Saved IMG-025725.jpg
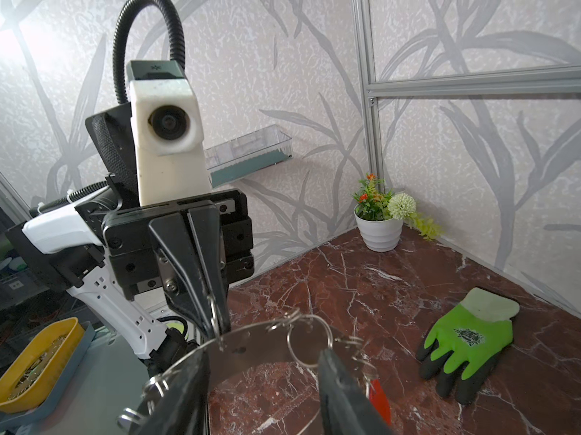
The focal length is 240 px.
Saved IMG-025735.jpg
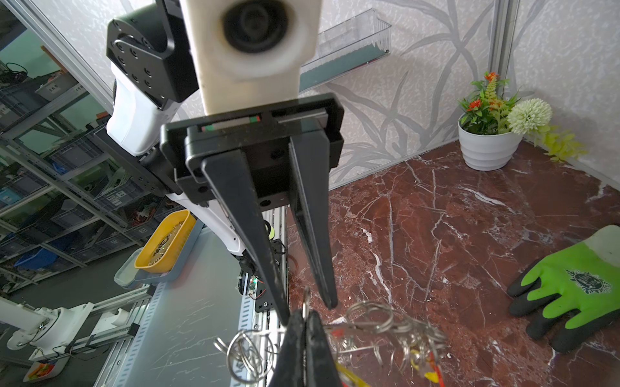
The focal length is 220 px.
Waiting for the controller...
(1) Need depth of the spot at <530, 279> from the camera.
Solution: About 37.1 centimetres
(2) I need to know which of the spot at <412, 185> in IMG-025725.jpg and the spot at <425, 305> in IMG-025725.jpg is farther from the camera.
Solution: The spot at <412, 185> in IMG-025725.jpg
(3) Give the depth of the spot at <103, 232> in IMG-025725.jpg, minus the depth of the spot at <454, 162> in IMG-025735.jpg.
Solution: -48.7 centimetres
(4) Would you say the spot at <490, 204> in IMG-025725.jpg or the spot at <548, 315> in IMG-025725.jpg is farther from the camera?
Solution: The spot at <490, 204> in IMG-025725.jpg
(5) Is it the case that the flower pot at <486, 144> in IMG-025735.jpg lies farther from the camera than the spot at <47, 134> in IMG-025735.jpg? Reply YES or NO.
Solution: NO
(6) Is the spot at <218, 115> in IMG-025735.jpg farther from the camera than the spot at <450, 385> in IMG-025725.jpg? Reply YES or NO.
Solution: NO
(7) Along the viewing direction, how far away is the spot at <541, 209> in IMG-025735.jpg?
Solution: About 45.3 centimetres
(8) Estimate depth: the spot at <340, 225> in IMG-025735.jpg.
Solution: About 63.5 centimetres
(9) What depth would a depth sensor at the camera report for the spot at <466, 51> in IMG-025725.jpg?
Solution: About 53.2 centimetres
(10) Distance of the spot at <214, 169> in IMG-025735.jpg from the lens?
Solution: About 10.3 centimetres
